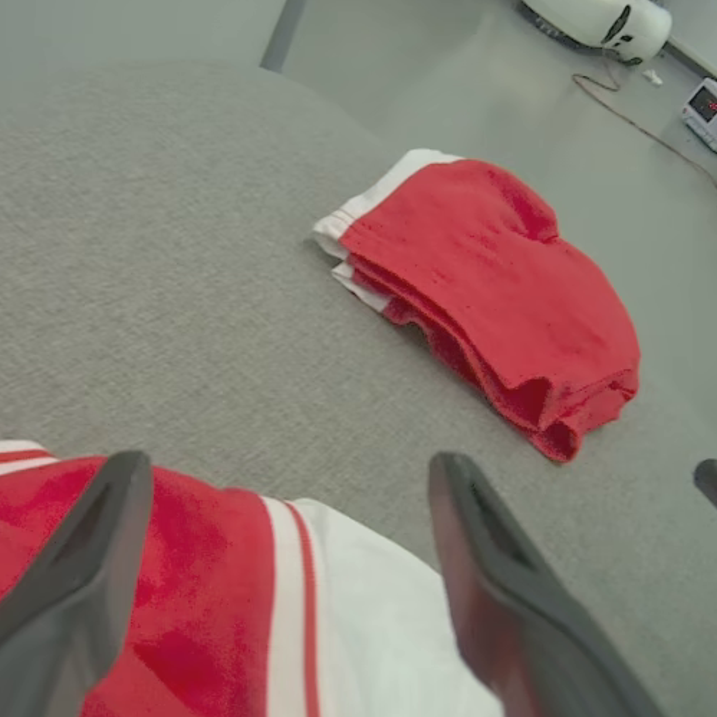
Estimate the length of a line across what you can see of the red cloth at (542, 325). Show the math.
Physical size ≈ 16.7 cm
Edge pixels: (390, 194), (629, 399)
Size in the image = √((629 − 390)² + (399 − 194)²) = 315 px
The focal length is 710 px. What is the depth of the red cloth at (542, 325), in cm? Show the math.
Distance from the camera = focal length × physical size / size in the image = 710 × 16.7 / 315 = 37.6 cm
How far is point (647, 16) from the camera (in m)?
2.87
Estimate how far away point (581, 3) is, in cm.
273.5
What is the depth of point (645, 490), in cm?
35.1
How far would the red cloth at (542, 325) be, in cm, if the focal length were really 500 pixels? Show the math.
Distance from the camera = focal length × physical size / size in the image = 500 × 16.7 / 315 = 26.5 cm
